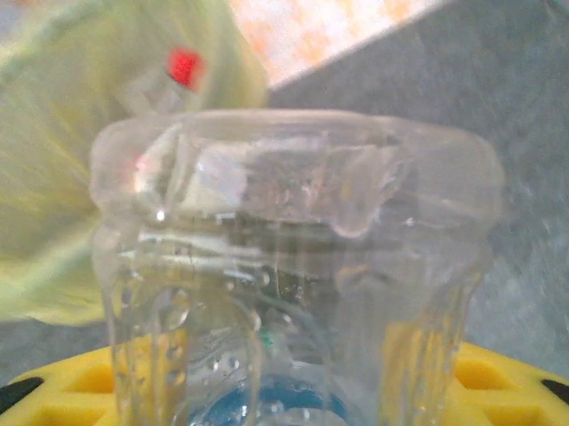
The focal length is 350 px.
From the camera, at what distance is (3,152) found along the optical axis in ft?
1.000

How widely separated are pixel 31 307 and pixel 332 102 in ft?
1.479

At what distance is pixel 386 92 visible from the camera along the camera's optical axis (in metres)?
0.492

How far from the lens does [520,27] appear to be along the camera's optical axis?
45.7 cm

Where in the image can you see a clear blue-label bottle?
(293, 266)

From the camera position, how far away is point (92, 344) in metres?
0.486

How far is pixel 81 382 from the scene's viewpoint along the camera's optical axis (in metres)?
0.062

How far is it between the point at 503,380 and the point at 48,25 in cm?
39.1

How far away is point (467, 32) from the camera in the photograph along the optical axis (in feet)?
1.595

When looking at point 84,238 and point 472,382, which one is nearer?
point 472,382

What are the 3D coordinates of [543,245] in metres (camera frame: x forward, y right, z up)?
(0.339, 0.251, -0.035)

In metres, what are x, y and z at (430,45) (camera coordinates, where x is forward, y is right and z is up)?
(0.500, 0.207, 0.239)

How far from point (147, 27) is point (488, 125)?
38.6 cm

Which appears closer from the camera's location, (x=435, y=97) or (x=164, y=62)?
(x=164, y=62)

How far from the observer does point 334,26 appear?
52.0 centimetres

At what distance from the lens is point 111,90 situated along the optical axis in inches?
13.88

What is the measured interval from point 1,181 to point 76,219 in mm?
73
